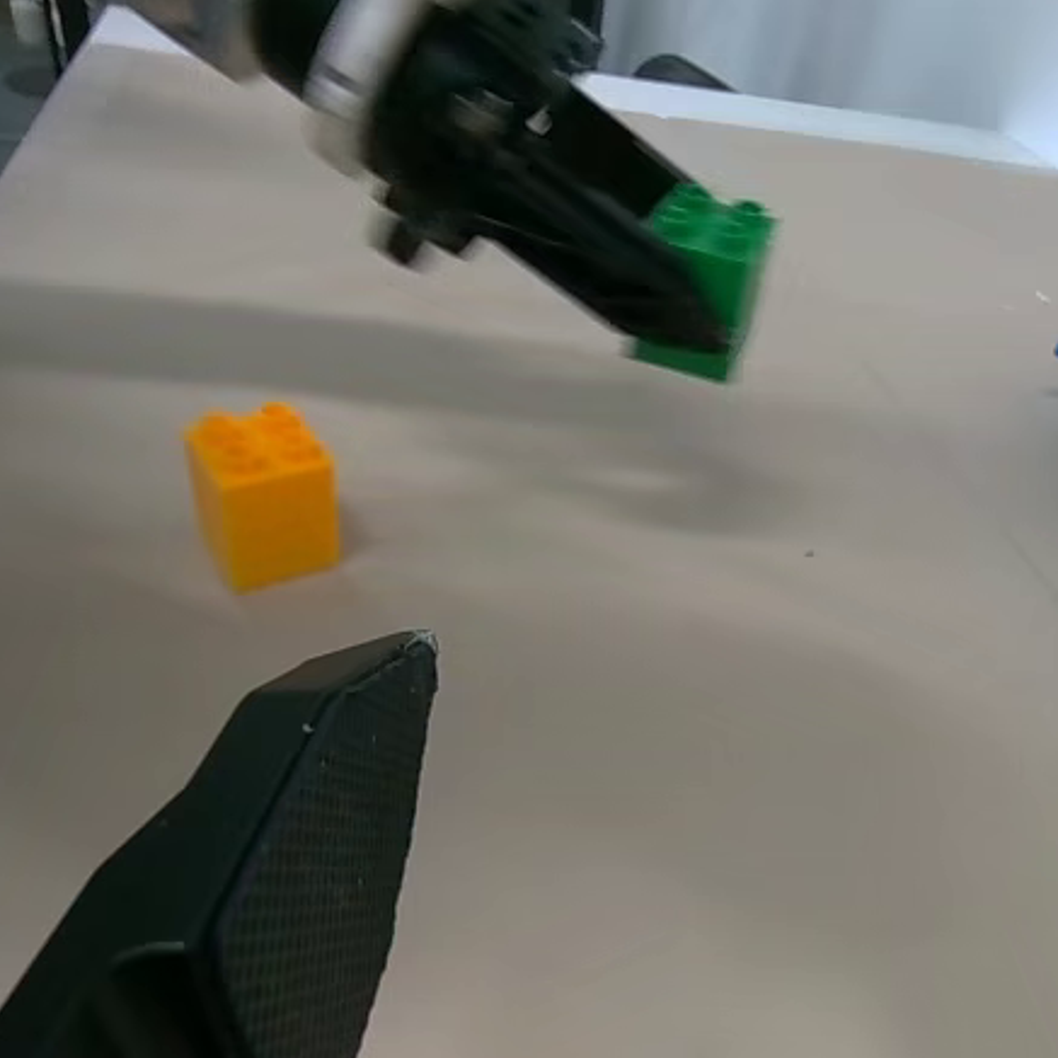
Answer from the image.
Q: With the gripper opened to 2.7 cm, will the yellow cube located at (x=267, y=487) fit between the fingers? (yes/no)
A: no
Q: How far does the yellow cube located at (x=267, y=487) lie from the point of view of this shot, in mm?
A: The estimated depth of the yellow cube located at (x=267, y=487) from the camera is 255 mm.
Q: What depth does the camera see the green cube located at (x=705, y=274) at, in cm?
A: The green cube located at (x=705, y=274) lies at roughly 27.0 cm from the camera.
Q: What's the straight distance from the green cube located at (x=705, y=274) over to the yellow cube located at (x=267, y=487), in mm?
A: The green cube located at (x=705, y=274) and the yellow cube located at (x=267, y=487) sit about 132 mm from each other.
